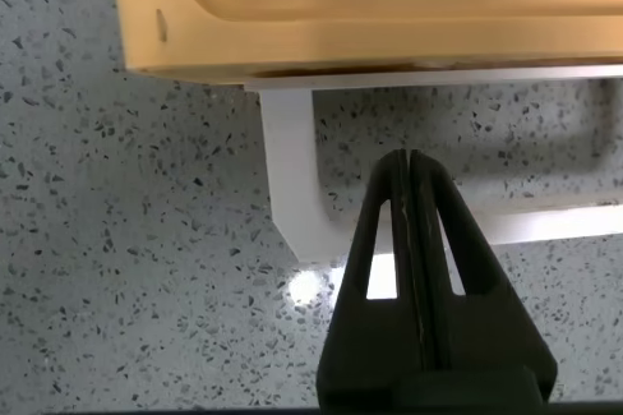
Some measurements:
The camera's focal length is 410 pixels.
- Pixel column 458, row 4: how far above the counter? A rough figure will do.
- about 3 inches
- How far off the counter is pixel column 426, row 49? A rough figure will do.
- about 3 inches
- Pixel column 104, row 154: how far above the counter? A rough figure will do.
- about 0 inches
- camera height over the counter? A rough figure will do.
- about 6 inches
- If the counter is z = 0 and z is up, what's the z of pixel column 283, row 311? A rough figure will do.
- about 0 inches
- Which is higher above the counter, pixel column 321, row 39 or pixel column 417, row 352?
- pixel column 417, row 352
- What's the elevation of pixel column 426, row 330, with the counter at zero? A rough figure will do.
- about 4 inches
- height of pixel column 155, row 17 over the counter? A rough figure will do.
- about 3 inches
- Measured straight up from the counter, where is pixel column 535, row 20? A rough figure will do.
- about 3 inches
